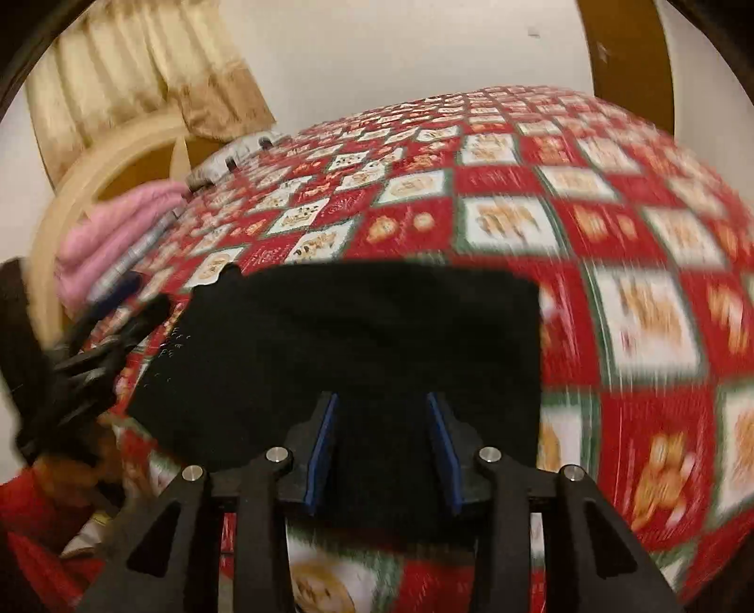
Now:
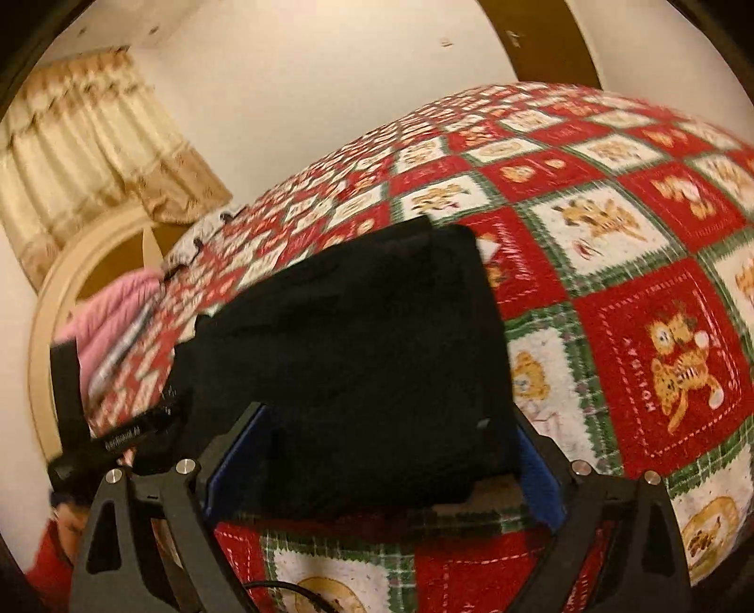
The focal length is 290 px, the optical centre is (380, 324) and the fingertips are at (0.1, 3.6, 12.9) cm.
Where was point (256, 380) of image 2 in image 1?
[293, 365]
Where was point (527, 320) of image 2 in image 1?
[560, 394]
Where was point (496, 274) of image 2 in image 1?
[547, 336]
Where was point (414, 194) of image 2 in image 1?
[480, 200]
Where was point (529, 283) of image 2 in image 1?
[572, 358]
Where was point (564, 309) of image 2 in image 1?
[593, 397]
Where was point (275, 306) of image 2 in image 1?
[327, 304]
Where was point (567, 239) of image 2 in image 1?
[617, 324]
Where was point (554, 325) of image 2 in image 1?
[581, 408]
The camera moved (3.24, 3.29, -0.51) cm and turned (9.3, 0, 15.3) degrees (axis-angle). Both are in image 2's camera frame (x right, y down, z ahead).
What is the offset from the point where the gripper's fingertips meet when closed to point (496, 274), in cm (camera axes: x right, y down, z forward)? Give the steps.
In image 1: (547, 336)
Lens distortion: large, but it has little effect on this depth
Without the rotation = (547, 336) rotated by (-9.3, 0, -15.3) degrees = (552, 338)
Disparity in y = 338 - 274 = 64 px
Pixels from centre = 338 - 324 = 14 px
Depth = (focal length * move down - pixels from centre * move ahead) / disparity = (290 * 3.29 - 14 * (-0.51)) / 64 = (954.1 - (-7.14)) / 64 = 961.24 / 64 = 15.0 cm
Right of the camera ≈ 6.4 cm
Down from the camera ≈ -2.8 cm
From the fingertips = (right, down, depth) - fingertips = (6.4, -2.8, 15.0) - (0.1, 3.6, 12.9) = (6.3, -6.4, 2.1) cm
Between the fingers? no
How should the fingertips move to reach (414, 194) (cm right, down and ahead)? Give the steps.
In image 1: (480, 200)
Lens distortion: too large to triangulate
Depth ≈ 26.7 cm
Right of the camera ≈ 3.4 cm
Down from the camera ≈ -13.0 cm
From the fingertips = (right, down, depth) - fingertips = (3.4, -13.0, 26.7) - (0.1, 3.6, 12.9) = (3.3, -16.6, 13.8) cm
Between the fingers? no
